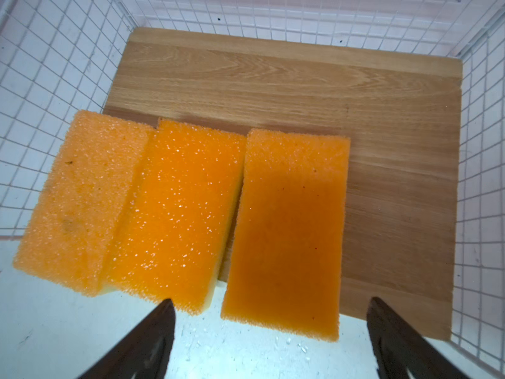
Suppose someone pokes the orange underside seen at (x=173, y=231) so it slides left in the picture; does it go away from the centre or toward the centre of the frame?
Away from the centre.

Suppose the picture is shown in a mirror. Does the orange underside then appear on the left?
No.

